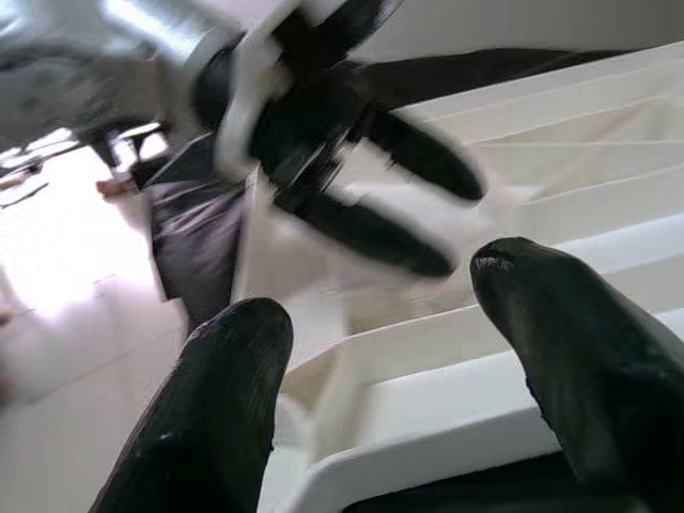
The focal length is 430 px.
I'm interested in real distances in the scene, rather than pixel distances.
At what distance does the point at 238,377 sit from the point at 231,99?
150 mm

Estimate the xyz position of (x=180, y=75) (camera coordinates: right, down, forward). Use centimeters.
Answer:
(-7.3, -7.9, 19.4)

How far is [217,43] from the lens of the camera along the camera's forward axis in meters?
0.189

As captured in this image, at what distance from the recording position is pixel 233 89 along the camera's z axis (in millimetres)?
181

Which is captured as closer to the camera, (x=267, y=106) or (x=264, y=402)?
(x=264, y=402)

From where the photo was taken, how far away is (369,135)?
231 mm

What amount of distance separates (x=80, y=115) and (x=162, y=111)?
37 millimetres

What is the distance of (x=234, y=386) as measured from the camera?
0.230 feet

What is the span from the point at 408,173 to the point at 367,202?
0.055 metres

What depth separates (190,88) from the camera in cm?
19.5

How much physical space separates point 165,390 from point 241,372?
12 millimetres

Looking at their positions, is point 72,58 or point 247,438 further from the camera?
point 72,58

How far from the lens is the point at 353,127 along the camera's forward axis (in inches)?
8.16

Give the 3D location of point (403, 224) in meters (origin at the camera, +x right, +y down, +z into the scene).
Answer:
(0.027, -0.011, 0.189)

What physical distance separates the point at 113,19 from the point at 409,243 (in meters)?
0.167

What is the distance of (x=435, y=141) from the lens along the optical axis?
0.757 feet

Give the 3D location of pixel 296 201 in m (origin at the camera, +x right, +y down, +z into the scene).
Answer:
(-0.019, -0.021, 0.185)

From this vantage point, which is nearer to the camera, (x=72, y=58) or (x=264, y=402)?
(x=264, y=402)

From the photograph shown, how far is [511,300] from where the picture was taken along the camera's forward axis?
85mm

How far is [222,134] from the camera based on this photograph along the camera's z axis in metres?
0.190

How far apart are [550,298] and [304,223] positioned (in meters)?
0.127
